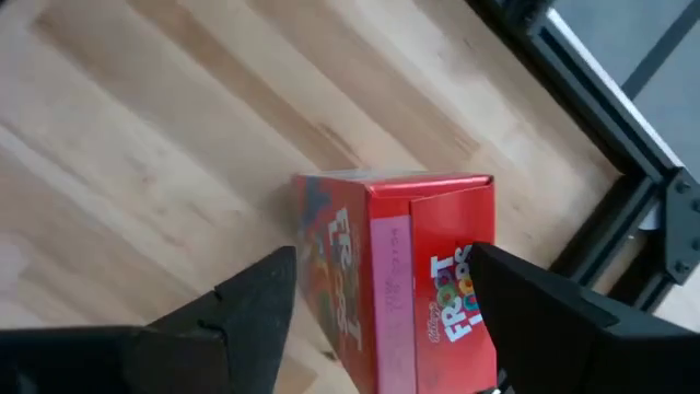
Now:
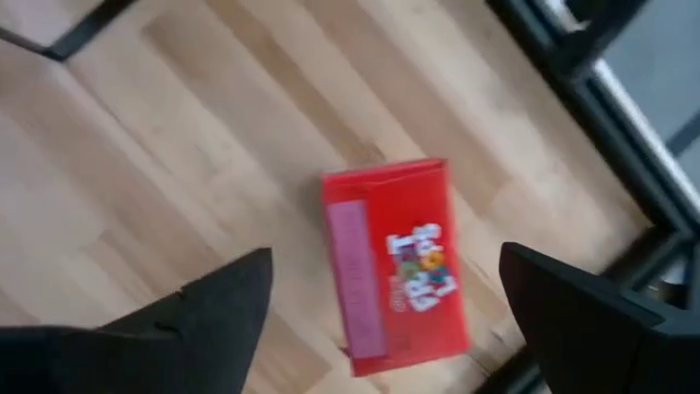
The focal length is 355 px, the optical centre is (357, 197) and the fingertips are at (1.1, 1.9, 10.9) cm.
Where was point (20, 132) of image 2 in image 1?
out of view
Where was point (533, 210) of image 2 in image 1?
[504, 173]
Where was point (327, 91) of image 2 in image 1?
[269, 75]
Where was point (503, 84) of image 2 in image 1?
[455, 46]
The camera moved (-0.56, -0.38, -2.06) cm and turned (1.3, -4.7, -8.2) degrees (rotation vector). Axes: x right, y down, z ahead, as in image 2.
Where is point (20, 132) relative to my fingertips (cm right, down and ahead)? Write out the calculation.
Same point in image 1: out of view, so can't triangulate
Depth by eye ≈ 21.3 cm
Right of the camera ≈ -20.5 cm
Down from the camera ≈ -3.9 cm
Offset = (right, down, depth) - fingertips = (-20.5, -3.9, 21.3) - (1.1, 1.9, 10.9) = (-21.6, -5.8, 10.4) cm
Between the fingers? no
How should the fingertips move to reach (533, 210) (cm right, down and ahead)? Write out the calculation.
Same point in image 1: (504, 173)
Lens distortion: small
With the camera's turn undone = (504, 173) rotated by (-1.3, 4.7, 8.2) degrees = (541, 204)
Disparity in x = 541 - 533 = 8 px, too small to triangulate
Depth by eye ≈ 25.1 cm
Right of the camera = (x - centre x) × depth / focal length = (533 - 357) × 25.1 / 355 = 12.4 cm
Down from the camera = (y - centre y) × depth / focal length = (210 - 197) × 25.1 / 355 = 0.9 cm
Offset = (right, down, depth) - fingertips = (12.4, 0.9, 25.1) - (1.1, 1.9, 10.9) = (11.3, -1.0, 14.2) cm
Between the fingers? no
